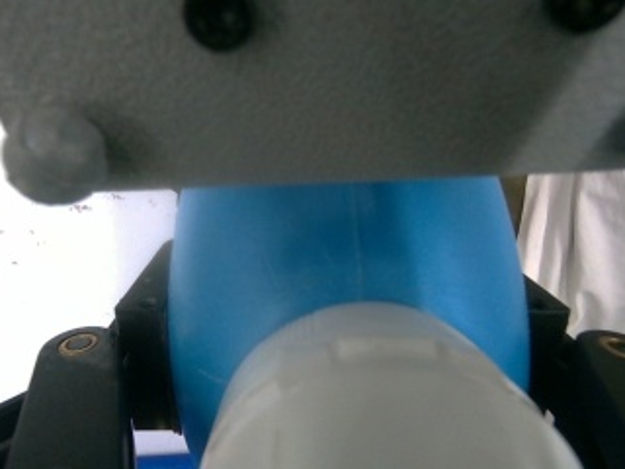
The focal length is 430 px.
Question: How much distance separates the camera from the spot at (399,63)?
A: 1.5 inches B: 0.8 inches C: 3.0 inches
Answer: A

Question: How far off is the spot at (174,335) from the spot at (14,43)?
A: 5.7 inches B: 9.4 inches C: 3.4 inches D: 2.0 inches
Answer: D

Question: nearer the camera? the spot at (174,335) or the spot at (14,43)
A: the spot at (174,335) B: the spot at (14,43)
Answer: B

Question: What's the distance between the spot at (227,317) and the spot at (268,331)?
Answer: 0.3 inches

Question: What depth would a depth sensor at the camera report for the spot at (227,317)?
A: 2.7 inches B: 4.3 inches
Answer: A

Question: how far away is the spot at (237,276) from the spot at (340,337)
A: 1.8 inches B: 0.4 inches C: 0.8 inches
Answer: C

